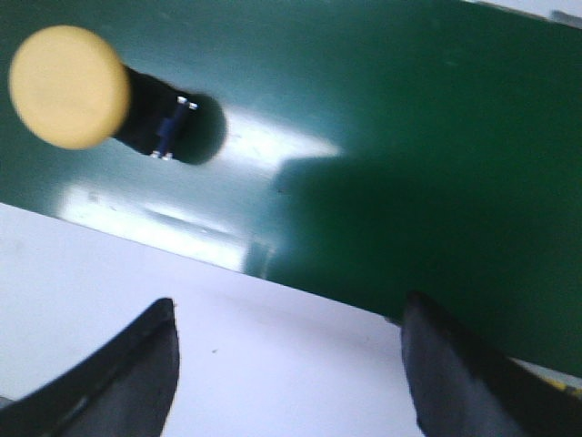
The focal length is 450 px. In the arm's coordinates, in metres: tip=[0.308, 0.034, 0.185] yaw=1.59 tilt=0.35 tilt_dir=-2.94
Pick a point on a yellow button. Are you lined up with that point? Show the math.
Yellow button: at (69, 81)
Spot straight below the gripper: (311, 271)
Offset right in the image ≈ -0.073 m
Offset up in the image ≈ 0.074 m
Image right, in the arm's axes = (cos(yaw), sin(yaw)) = (cos(1.59), sin(1.59)) = (-0.019, 1.000)
Image up, in the arm's axes = (-sin(yaw), cos(yaw)) = (-1.000, -0.019)
Move = offset right * image right + offset up * image up = -0.073 * (-0.019, 1.000) + 0.074 * (-1.000, -0.019) = (-0.073, -0.074) m
Goal = tip + move = (0.308, 0.034) + (-0.073, -0.074) = (0.235, -0.040) m
Length of the move = sqrt((-0.073)^2 + (-0.074)^2) = 0.104 m
Lined up (within 0.02 m)? 0.104 >= 0.02, so no
